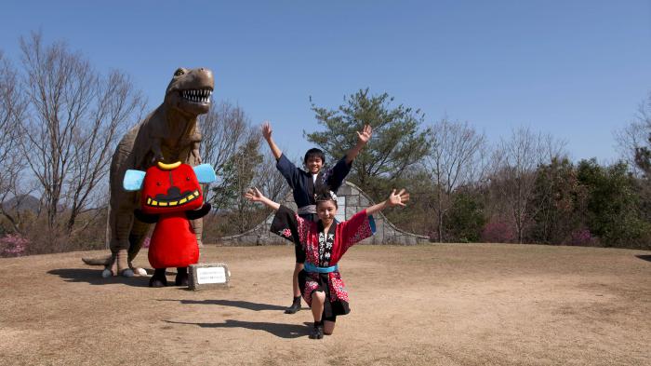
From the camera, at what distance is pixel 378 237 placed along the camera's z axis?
47.6 ft

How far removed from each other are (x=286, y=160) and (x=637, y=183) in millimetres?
18998

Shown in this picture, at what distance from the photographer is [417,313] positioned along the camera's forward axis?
4.42 metres

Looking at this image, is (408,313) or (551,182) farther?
(551,182)

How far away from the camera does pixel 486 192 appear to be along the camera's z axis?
2442 cm

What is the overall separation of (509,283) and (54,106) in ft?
57.1

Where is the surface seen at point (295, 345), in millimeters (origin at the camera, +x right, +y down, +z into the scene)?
(-211, 1137, 3320)

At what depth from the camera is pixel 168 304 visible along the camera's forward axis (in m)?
4.77

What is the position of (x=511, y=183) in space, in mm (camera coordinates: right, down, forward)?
(8600, 0, 21922)

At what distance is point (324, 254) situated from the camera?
12.1ft

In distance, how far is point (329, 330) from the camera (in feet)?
11.9

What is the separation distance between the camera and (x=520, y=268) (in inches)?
325

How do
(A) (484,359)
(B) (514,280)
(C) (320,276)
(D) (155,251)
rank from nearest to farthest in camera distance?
(A) (484,359) → (C) (320,276) → (D) (155,251) → (B) (514,280)

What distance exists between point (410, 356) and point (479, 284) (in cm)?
355

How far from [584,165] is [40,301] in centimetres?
1970

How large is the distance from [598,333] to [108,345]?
145 inches

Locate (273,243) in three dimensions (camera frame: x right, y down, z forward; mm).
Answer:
(-1558, 1825, 14352)

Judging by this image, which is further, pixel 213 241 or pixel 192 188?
pixel 213 241

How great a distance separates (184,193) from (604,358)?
4.48 m

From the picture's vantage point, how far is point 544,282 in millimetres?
6523

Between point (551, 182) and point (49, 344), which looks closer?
point (49, 344)

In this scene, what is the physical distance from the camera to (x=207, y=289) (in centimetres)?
565

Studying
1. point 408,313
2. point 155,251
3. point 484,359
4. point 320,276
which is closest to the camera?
point 484,359
